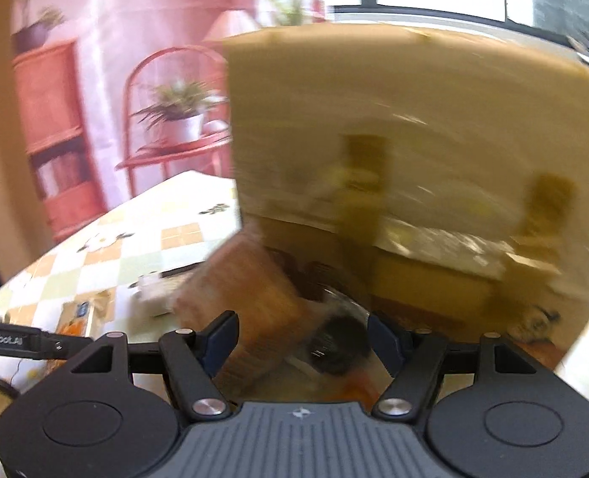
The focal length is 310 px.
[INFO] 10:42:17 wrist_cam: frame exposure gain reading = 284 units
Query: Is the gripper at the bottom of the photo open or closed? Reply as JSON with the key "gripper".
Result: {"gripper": "open"}
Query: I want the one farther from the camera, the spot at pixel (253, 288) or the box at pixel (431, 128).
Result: Looks like the spot at pixel (253, 288).
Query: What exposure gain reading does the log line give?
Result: 284 units
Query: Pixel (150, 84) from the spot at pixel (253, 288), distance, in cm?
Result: About 97.7 centimeters.
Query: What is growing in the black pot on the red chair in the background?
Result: The pot is white; it holds a leafy plant.
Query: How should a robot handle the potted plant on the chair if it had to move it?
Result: Grip it gently by the pot rather than the leaves, and keep it upright so the soil doesn't spill.
